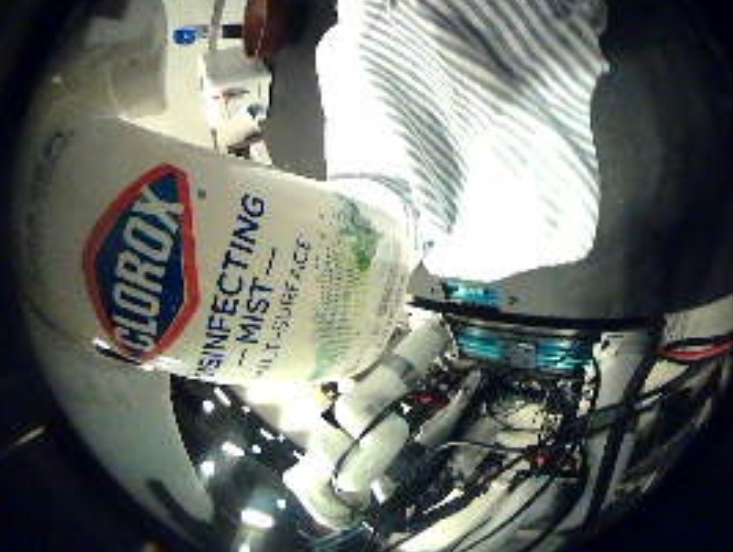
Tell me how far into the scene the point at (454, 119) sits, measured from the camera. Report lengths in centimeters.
12.6 centimeters.
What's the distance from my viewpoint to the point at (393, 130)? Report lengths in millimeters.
154 millimeters.
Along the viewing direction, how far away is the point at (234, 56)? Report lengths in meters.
0.298 meters.
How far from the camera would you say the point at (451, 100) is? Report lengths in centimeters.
10.9 centimeters.
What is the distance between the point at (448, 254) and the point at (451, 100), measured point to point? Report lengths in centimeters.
17.3 centimeters.
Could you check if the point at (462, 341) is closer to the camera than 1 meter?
Yes.
